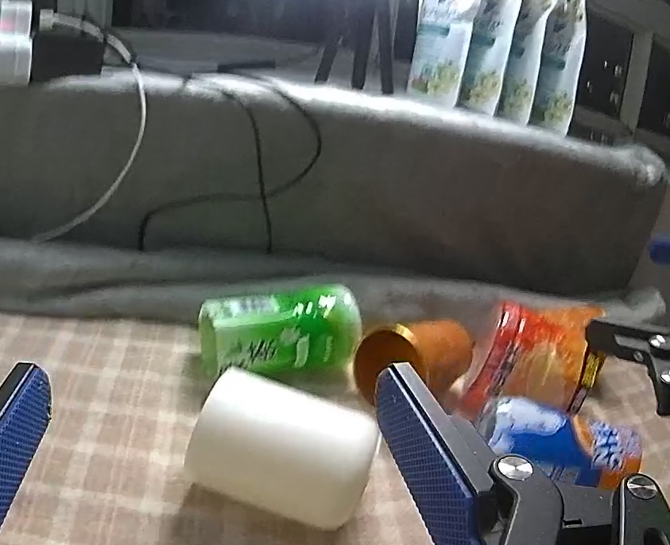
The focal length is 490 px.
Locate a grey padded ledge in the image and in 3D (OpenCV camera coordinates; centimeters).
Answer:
(303, 186), at (-2.7, -7.4, 41.8)

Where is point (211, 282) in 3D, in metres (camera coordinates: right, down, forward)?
(-0.106, 0.009, 0.413)

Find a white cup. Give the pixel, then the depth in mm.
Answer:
[280,450], 238 mm

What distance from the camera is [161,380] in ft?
1.115

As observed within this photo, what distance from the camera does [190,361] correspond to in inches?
14.42

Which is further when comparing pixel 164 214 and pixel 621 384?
pixel 621 384

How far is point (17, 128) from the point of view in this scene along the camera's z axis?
1.116 feet

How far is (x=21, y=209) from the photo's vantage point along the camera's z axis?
37.5 centimetres

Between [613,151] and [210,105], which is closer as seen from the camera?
[210,105]

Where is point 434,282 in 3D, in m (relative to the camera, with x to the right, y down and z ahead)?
(0.095, 0.010, 0.459)

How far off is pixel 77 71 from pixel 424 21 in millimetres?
439

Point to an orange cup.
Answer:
[414, 355]

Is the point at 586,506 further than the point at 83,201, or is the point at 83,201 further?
the point at 83,201

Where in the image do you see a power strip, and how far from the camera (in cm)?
[32,47], 31.2 cm

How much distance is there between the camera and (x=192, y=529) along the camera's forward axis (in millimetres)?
242

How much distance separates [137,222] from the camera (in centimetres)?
40.8

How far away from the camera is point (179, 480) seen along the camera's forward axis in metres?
0.270

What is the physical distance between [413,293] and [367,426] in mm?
203

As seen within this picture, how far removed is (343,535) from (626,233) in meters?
0.476

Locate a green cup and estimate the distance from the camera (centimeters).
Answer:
[280, 333], 34.8 centimeters

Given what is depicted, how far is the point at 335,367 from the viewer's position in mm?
399

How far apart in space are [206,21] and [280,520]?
1.084m
